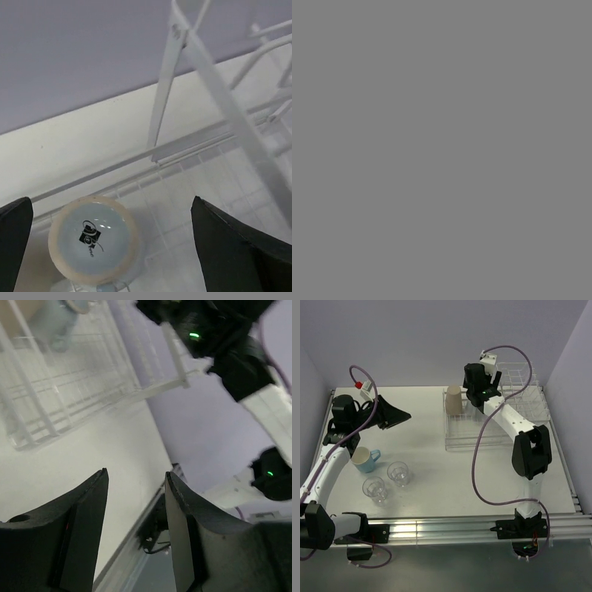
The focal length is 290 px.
<question>What side-to-side motion aligns the claw with the white dish rack @ (233,116), in inches? A rough figure will do.</question>
<answer>2 to the right</answer>
<question>Would you say the light blue cup @ (94,243) is less than 6 inches from the gripper's fingertips?</question>
<answer>Yes</answer>
<question>From the tips of the fingers, how far forward along the approach axis is the white dish rack @ (233,116), in inches? A rough figure will do.</question>
<answer>1</answer>
